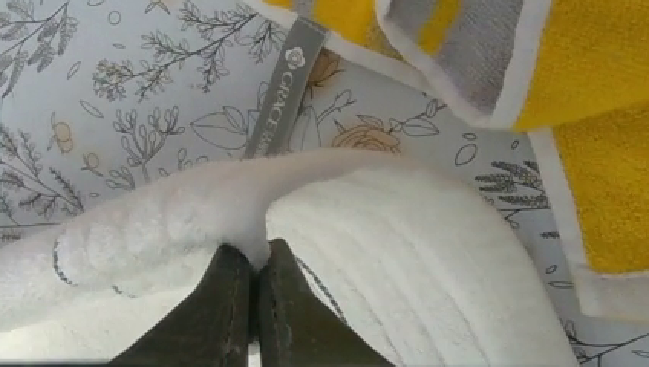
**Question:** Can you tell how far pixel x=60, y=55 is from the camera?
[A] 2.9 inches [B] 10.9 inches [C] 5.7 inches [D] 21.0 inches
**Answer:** B

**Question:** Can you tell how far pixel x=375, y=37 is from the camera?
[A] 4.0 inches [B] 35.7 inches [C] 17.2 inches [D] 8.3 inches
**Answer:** D

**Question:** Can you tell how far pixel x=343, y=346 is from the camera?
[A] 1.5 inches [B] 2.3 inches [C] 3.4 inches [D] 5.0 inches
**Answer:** C

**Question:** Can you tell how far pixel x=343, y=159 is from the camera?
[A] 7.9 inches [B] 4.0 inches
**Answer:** A

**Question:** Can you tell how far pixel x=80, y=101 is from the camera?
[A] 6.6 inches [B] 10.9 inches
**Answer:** B

